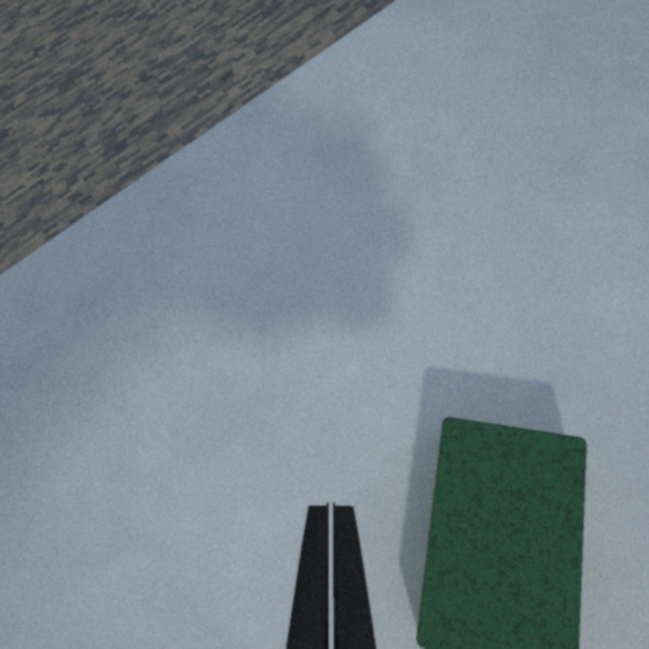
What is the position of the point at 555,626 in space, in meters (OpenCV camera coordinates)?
(0.092, 0.121, 0.227)

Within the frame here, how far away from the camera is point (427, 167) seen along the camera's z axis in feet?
1.157

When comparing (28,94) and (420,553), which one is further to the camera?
(28,94)

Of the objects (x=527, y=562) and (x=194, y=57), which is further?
(x=194, y=57)

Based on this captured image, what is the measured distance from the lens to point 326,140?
37.2cm

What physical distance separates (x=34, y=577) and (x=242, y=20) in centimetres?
153.1

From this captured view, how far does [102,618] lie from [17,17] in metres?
1.889

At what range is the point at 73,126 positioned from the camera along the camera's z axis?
1.469 meters

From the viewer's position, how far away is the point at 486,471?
25.2 centimetres

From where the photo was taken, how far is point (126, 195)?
0.382 meters

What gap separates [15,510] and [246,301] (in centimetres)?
17.2

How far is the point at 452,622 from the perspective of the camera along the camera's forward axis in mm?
234

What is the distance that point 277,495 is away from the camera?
29.6 centimetres

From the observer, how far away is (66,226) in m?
1.358

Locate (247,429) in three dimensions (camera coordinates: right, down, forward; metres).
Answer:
(-0.042, 0.057, 0.312)

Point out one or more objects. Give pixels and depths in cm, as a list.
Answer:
- sponge [504, 539]: 24.1 cm

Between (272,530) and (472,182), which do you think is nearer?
(272,530)

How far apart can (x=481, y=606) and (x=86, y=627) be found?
19.6cm
